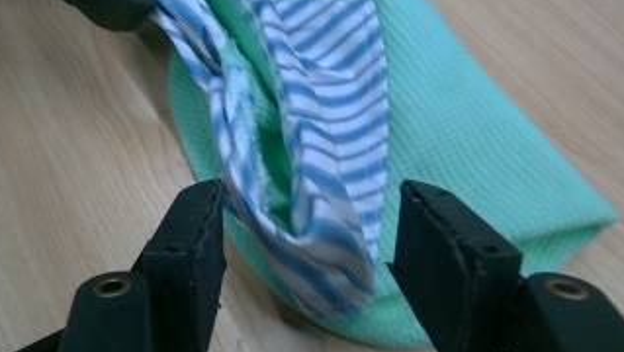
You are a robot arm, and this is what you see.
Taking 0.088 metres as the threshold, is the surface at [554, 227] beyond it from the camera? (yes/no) yes
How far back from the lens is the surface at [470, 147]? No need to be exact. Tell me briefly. 0.15 metres, roughly.
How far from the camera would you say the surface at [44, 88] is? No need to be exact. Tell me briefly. Looks like 0.16 metres.
